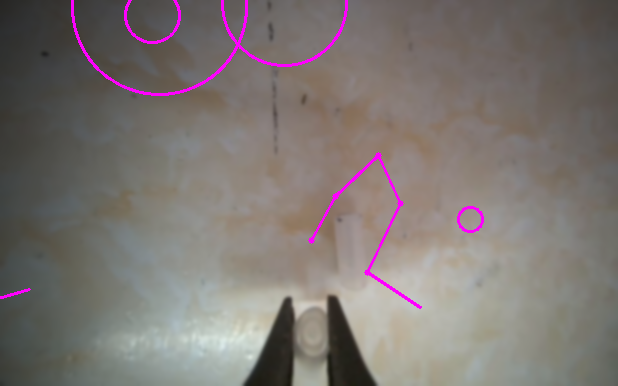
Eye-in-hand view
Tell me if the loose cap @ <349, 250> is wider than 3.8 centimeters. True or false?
False.
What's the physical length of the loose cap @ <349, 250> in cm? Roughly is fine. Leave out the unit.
4
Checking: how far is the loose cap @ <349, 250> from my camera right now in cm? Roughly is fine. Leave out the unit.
13
